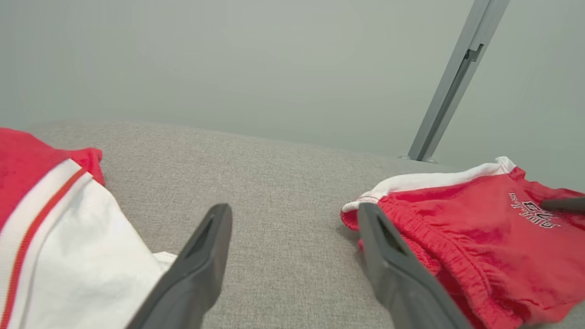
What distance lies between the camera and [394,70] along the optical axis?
25.05 inches

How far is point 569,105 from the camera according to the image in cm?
68.1

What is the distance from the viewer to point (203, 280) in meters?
0.076

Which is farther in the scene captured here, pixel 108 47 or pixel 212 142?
pixel 108 47

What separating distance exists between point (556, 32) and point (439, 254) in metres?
0.670

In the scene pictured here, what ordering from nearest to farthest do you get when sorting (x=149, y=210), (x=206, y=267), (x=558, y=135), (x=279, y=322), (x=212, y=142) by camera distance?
(x=206, y=267) → (x=279, y=322) → (x=149, y=210) → (x=212, y=142) → (x=558, y=135)

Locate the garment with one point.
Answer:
(490, 247)

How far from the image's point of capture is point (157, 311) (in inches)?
2.52

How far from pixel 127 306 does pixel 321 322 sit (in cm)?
10.6

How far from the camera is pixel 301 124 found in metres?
0.684

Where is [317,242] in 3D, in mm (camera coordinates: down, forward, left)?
(60, 240, -19)

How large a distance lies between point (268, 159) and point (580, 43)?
698 mm

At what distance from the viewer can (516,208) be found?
1.041ft

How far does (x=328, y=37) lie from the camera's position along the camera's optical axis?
0.601 meters

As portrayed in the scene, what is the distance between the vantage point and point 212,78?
629mm

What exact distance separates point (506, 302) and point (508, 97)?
2.113ft

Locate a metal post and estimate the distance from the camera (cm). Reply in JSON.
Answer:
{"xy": [464, 65], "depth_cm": 64.4}

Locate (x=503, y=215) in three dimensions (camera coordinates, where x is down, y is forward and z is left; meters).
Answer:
(0.044, 0.264, -0.182)

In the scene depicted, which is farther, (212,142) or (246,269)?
(212,142)
